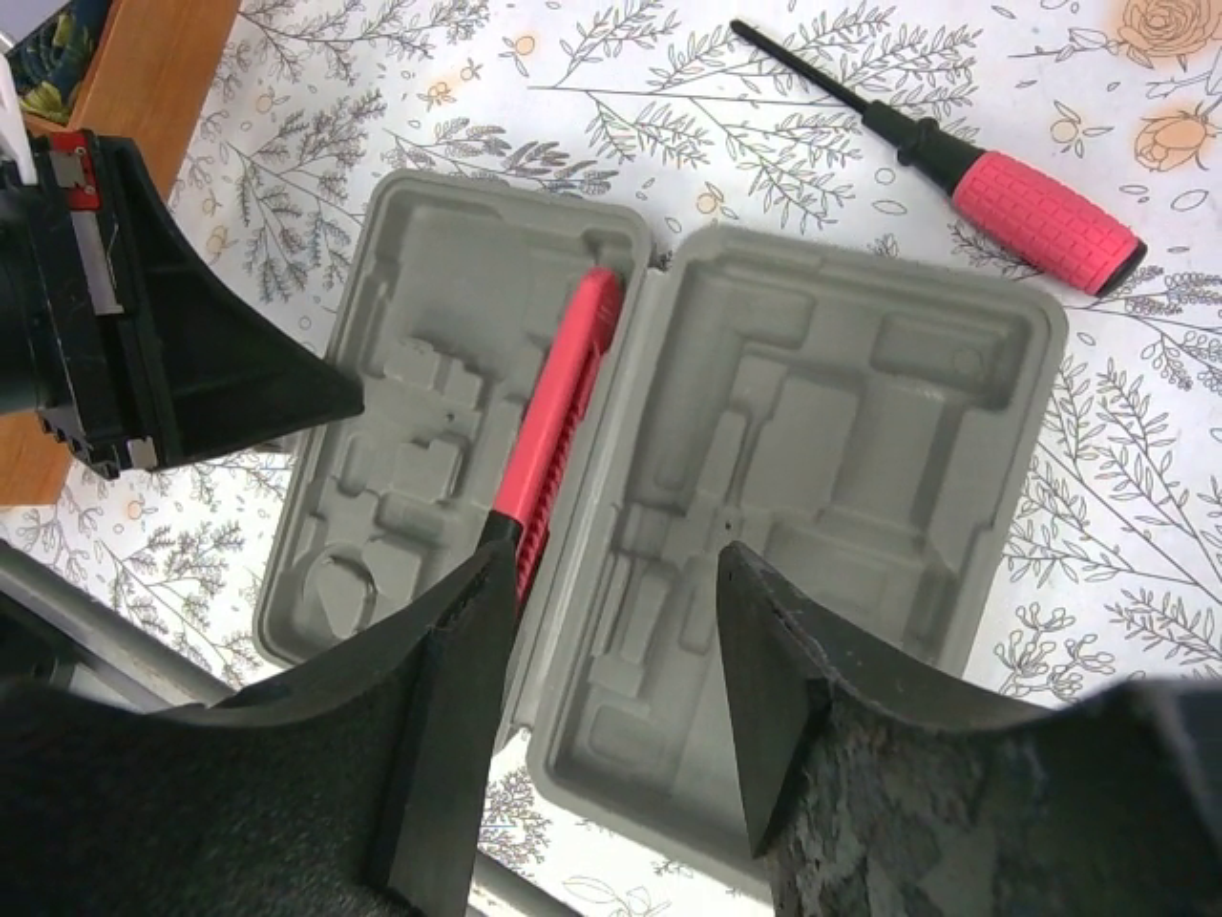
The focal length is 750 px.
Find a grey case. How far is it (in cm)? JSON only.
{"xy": [821, 405], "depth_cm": 24.3}
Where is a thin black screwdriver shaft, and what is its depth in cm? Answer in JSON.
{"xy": [753, 37], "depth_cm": 26.9}
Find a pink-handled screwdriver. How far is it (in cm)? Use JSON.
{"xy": [1024, 209], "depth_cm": 22.1}
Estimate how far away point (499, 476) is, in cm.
27.6
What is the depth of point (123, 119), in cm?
32.9
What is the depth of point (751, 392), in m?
0.250
